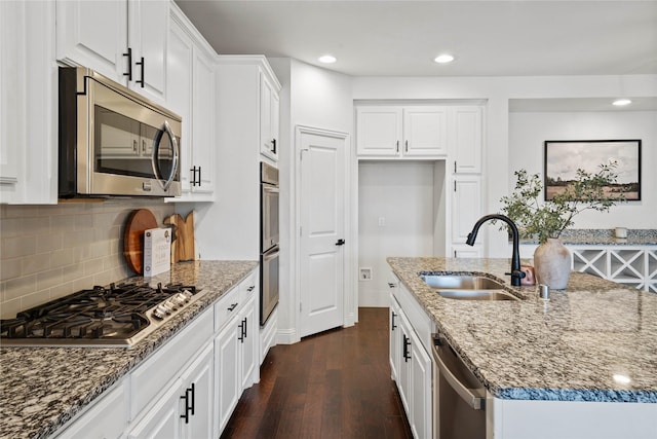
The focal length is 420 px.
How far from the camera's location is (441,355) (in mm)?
1446

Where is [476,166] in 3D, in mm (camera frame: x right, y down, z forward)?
(1617, -582, 4547)

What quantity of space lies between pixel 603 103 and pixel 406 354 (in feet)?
13.6

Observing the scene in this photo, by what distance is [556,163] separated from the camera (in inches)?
200

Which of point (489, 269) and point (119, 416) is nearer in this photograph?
point (119, 416)

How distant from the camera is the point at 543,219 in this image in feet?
6.78

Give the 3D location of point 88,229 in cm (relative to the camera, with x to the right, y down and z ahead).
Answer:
(-114, 5, 198)

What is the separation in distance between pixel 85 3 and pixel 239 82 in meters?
1.66

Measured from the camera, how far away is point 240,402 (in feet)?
8.97

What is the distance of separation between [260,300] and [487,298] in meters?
1.58

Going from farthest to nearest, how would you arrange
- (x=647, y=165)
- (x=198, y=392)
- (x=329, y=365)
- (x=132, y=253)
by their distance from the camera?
1. (x=647, y=165)
2. (x=329, y=365)
3. (x=132, y=253)
4. (x=198, y=392)

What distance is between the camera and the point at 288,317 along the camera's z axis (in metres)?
3.86

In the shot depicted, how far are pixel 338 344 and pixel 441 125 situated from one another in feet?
8.38

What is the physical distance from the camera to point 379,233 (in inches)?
201

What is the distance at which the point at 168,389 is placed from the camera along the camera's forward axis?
1.45 metres

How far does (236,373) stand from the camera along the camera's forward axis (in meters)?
2.40

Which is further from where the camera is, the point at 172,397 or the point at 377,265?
the point at 377,265

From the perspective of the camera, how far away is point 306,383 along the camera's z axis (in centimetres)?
302

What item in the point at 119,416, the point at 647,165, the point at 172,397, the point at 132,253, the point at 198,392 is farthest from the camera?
the point at 647,165

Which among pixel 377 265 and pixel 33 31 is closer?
pixel 33 31

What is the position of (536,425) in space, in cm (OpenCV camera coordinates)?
(49, 48, 98)

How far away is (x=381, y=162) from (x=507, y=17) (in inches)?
87.2

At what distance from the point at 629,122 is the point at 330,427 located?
5108 mm
